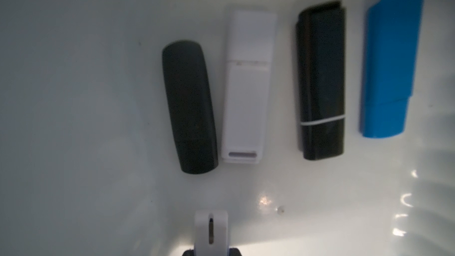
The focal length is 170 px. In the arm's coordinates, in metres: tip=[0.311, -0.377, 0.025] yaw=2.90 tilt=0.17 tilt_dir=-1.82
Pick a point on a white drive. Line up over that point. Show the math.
White drive: pixel (245, 87)
Spot straight below the gripper: (213, 245)
Offset right in the picture ≈ 0.015 m
Offset up in the picture ≈ 0.079 m
Picture right, in the arm's axes = (cos(yaw), sin(yaw)) = (cos(2.90), sin(2.90)) = (-0.971, 0.239)
Picture up, in the arm's axes = (-sin(yaw), cos(yaw)) = (-0.239, -0.971)
Move = offset right × picture right + offset up × picture up = 0.015 × (-0.971, 0.239) + 0.079 × (-0.239, -0.971) = (-0.033, -0.073) m
Target = tip + move = (0.311, -0.377) + (-0.033, -0.073) = (0.278, -0.450) m
Distance to move = √((-0.033)² + (-0.073)²) = 0.080 m
Lined up before the move (within 0.02 m)? 0.080 ≥ 0.02, so no
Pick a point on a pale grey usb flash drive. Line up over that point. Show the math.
Pale grey usb flash drive: pixel (210, 235)
Spot straight below the gripper: (213, 245)
Offset right in the picture ≈ -0.001 m
Offset up in the picture ≈ 0.015 m
Picture right, in the arm's axes = (cos(yaw), sin(yaw)) = (cos(2.90), sin(2.90)) = (-0.971, 0.239)
Picture up, in the arm's axes = (-sin(yaw), cos(yaw)) = (-0.239, -0.971)
Move = offset right × picture right + offset up × picture up = -0.001 × (-0.971, 0.239) + 0.015 × (-0.239, -0.971) = (-0.003, -0.015) m
Target = tip + move = (0.311, -0.377) + (-0.003, -0.015) = (0.308, -0.392) m
Distance to move = √((-0.003)² + (-0.015)²) = 0.015 m
Lined up before the move (within 0.02 m)? 0.015 < 0.02, so yes
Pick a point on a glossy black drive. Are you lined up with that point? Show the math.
Glossy black drive: pixel (321, 82)
Spot straight below the gripper: (213, 245)
Offset right in the picture ≈ 0.046 m
Offset up in the picture ≈ 0.080 m
Picture right, in the arm's axes = (cos(yaw), sin(yaw)) = (cos(2.90), sin(2.90)) = (-0.971, 0.239)
Picture up, in the arm's axes = (-sin(yaw), cos(yaw)) = (-0.239, -0.971)
Move = offset right × picture right + offset up × picture up = 0.046 × (-0.971, 0.239) + 0.080 × (-0.239, -0.971) = (-0.064, -0.067) m
Target = tip + move = (0.311, -0.377) + (-0.064, -0.067) = (0.247, -0.444) m
Distance to move = √((-0.064)² + (-0.067)²) = 0.093 m
Lined up (within 0.02 m)? 0.093 ≥ 0.02, so no
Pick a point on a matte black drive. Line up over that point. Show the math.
Matte black drive: pixel (189, 108)
Spot straight below the gripper: (213, 245)
Offset right in the picture ≈ -0.009 m
Offset up in the picture ≈ 0.071 m
Picture right, in the arm's axes = (cos(yaw), sin(yaw)) = (cos(2.90), sin(2.90)) = (-0.971, 0.239)
Picture up, in the arm's axes = (-sin(yaw), cos(yaw)) = (-0.239, -0.971)
Move = offset right × picture right + offset up × picture up = -0.009 × (-0.971, 0.239) + 0.071 × (-0.239, -0.971) = (-0.008, -0.071) m
Target = tip + move = (0.311, -0.377) + (-0.008, -0.071) = (0.303, -0.448) m
Distance to move = √((-0.008)² + (-0.071)²) = 0.071 m
Lined up before the move (within 0.02 m)? 0.071 ≥ 0.02, so no
